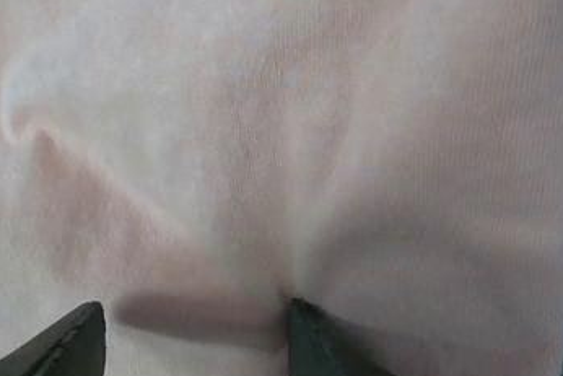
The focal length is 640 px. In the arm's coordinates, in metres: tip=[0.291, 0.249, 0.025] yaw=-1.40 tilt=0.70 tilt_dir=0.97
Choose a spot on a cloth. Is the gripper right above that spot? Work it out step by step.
Cloth: pixel (192, 90)
Where the gripper would land: (201, 315)
Offset right in the image ~ -0.001 m
Offset up in the image ~ 0.052 m
Image right, in the arm's axes = (cos(yaw), sin(yaw)) = (cos(-1.40), sin(-1.40)) = (0.170, -0.985)
Image up, in the arm's axes = (-sin(yaw), cos(yaw)) = (0.985, 0.170)
Move = offset right * image right + offset up * image up = -0.001 * (0.170, -0.985) + 0.052 * (0.985, 0.170) = (0.051, 0.010) m
Target = tip + move = (0.291, 0.249) + (0.051, 0.010) = (0.342, 0.259) m
Length of the move = sqrt(0.051**2 + 0.010**2) = 0.052 m
Lined up (within 0.02 m)? 0.052 >= 0.02, so no
